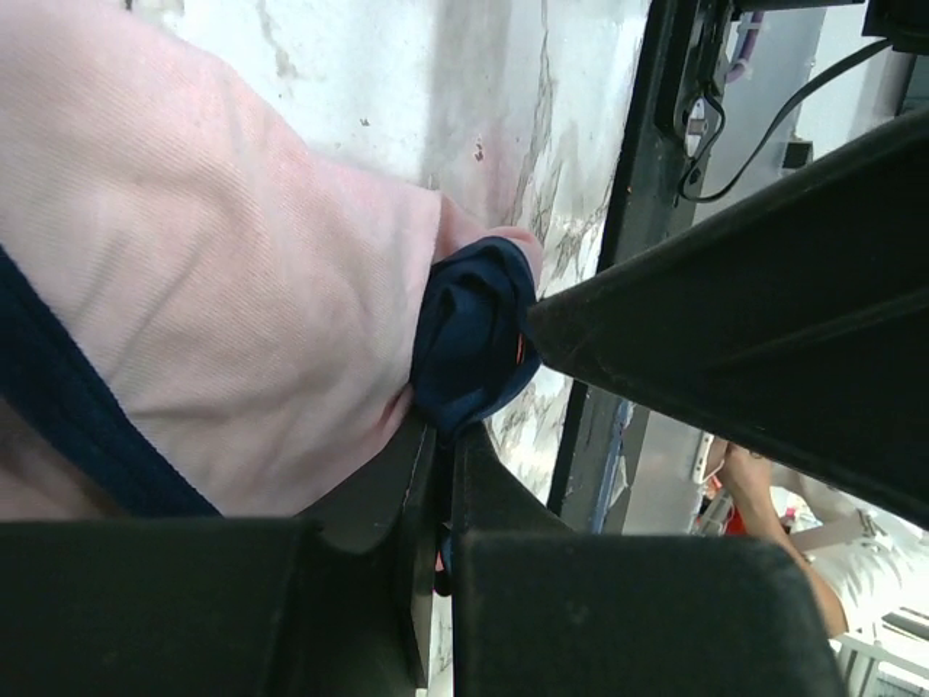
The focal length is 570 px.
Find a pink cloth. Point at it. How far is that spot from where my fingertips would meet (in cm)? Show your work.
Where the fingertips would meet: pixel (443, 427), depth ≈ 14.9 cm
Pink cloth: pixel (234, 275), depth ≈ 8.8 cm
Forward = object depth - fingertip depth = 8.8 - 14.9 = -6.1 cm
Right of the fingertips ≈ -3.0 cm
Down from the fingertips ≈ -3.1 cm
Distance = √(forward² + right² + down²) = √((-6.1)² + (-3.0)² + (-3.1)²) = 7.5 cm
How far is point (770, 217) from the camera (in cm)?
9.0
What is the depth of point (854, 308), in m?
0.086
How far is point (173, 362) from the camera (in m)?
0.086
